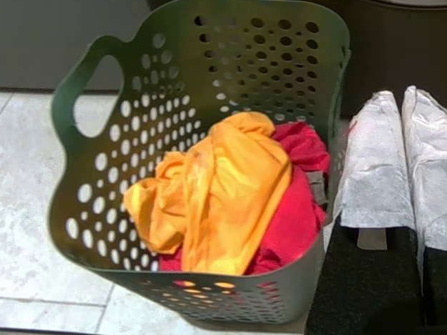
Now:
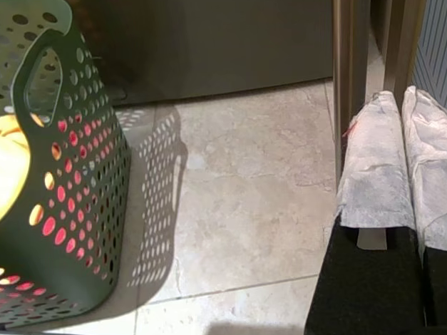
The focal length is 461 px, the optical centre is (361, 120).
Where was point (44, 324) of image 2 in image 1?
[244, 324]
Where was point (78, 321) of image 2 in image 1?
[273, 330]
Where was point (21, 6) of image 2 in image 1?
[291, 12]
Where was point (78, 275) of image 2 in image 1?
[306, 294]
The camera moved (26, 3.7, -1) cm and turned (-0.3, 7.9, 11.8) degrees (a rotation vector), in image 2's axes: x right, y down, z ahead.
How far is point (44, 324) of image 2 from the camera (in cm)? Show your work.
In image 1: (244, 324)
Lens distortion: too large to triangulate
Depth ≈ 65.2 cm
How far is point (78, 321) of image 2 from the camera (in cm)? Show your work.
In image 1: (273, 330)
Lens distortion: too large to triangulate
Depth ≈ 65.9 cm
